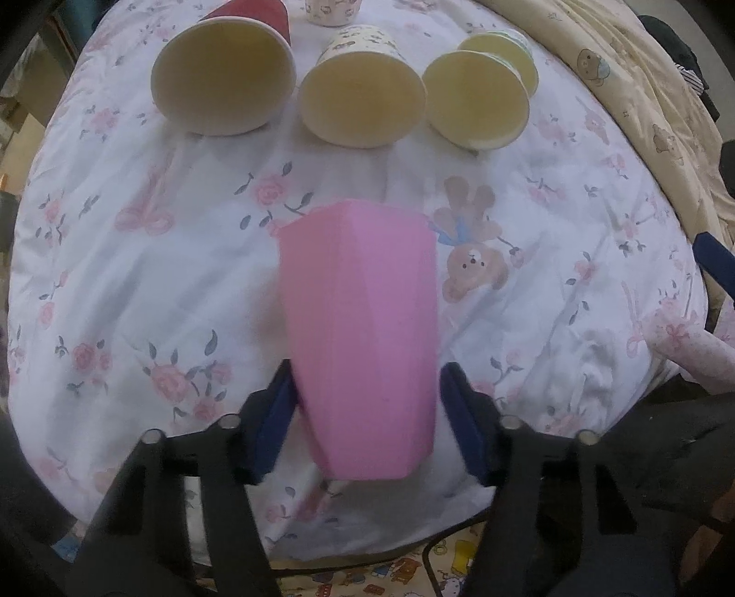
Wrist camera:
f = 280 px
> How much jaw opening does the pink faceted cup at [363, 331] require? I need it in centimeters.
The pink faceted cup at [363, 331]: about 5.6 centimeters.
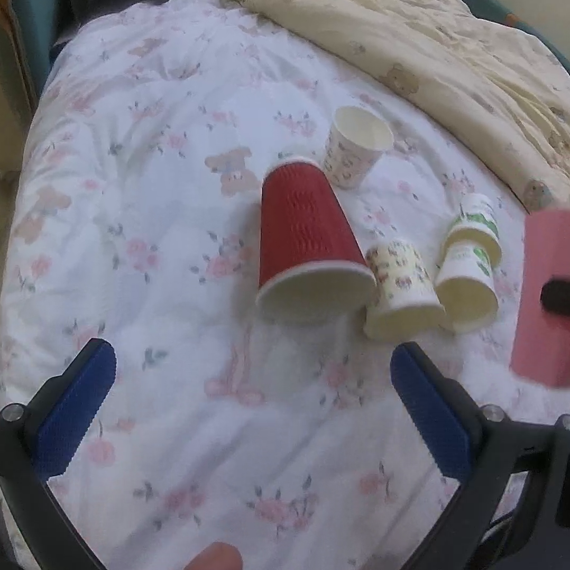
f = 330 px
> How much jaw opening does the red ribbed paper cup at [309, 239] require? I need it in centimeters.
The red ribbed paper cup at [309, 239]: about 7.1 centimeters.
